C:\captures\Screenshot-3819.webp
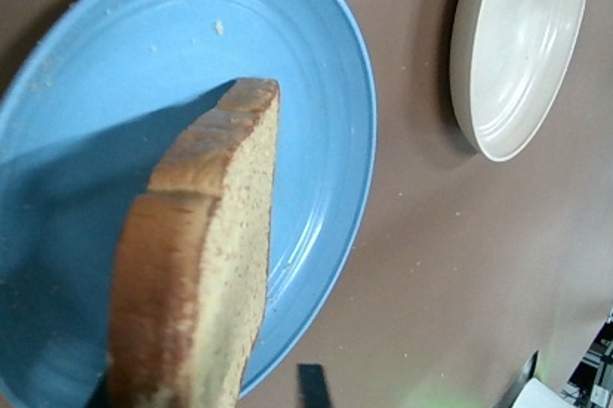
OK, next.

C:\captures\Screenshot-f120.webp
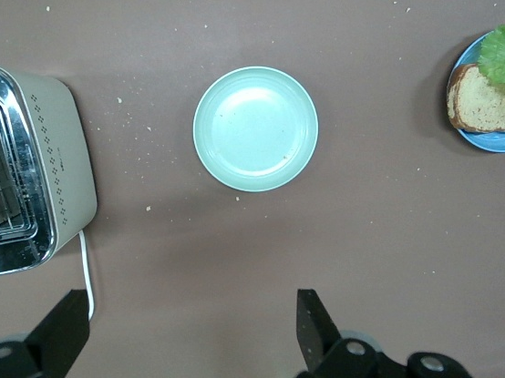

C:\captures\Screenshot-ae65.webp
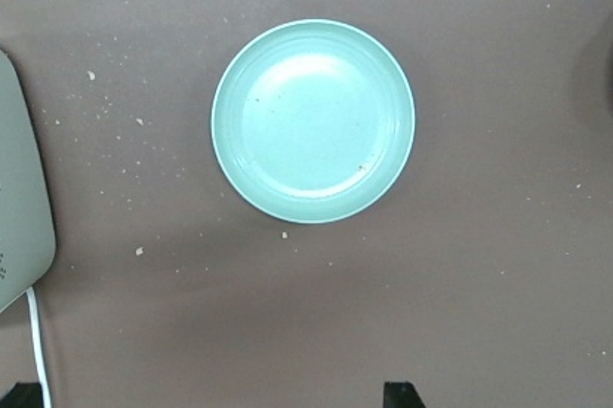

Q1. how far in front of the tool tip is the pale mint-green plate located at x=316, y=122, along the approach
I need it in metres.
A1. 0.419 m

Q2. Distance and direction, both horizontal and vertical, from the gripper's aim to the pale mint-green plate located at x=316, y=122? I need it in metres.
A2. Right: 0.074 m / up: 0.082 m

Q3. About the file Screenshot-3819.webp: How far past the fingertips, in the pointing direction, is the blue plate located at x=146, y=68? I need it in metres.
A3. 0.045 m

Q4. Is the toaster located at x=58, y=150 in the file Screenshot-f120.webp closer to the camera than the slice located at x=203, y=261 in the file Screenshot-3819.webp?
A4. No

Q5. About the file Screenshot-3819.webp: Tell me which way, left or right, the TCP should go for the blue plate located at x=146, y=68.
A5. Left

